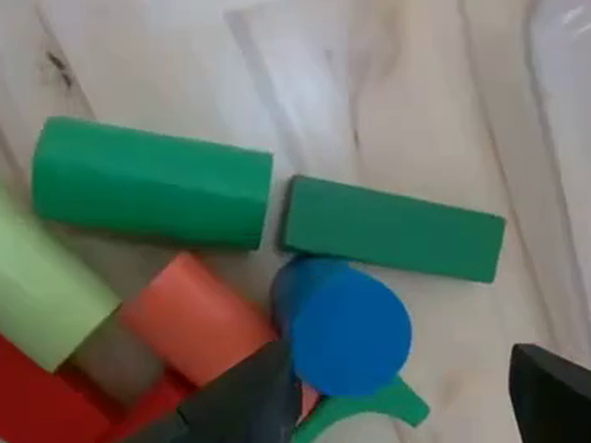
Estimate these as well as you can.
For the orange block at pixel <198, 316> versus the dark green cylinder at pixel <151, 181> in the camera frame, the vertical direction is down.
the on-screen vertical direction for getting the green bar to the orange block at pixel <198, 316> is down
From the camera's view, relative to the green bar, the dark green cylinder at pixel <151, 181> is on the left.
